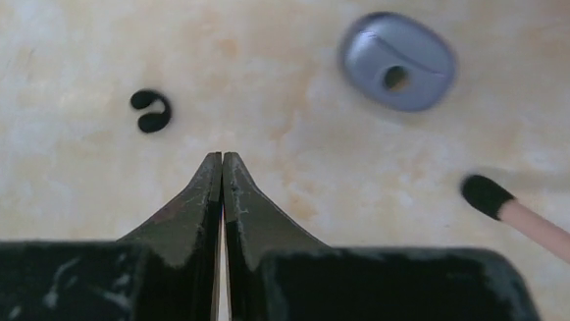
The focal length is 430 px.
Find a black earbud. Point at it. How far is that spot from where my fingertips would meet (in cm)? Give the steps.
Where the fingertips would meet: at (223, 163), depth ≈ 14.9 cm
Black earbud: at (152, 122), depth ≈ 25.6 cm
Ahead = object depth - fingertip depth = 25.6 - 14.9 = 10.7 cm
Right of the fingertips ≈ -4.6 cm
Down from the fingertips ≈ -1.0 cm
Distance = sqrt(ahead^2 + right^2 + down^2) = sqrt(10.7^2 + (-4.6)^2 + (-1.0)^2) = 11.7 cm
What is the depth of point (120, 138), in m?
0.27
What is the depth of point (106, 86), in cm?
26.1
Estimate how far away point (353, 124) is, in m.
0.26
